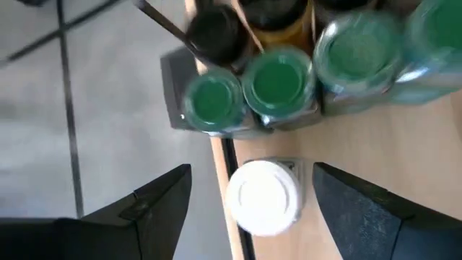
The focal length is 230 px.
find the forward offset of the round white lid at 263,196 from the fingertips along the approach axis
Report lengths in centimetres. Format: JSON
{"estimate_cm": 2.2}
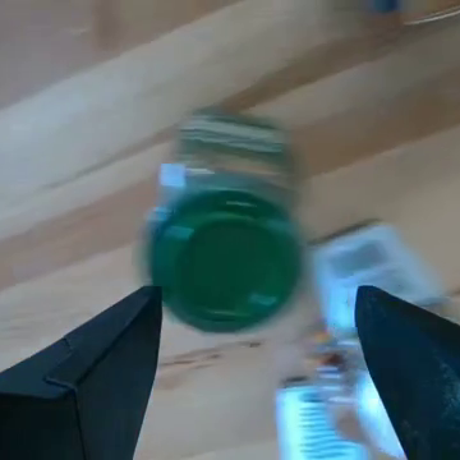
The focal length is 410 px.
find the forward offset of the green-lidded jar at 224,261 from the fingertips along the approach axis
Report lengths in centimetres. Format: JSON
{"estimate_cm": 0.6}
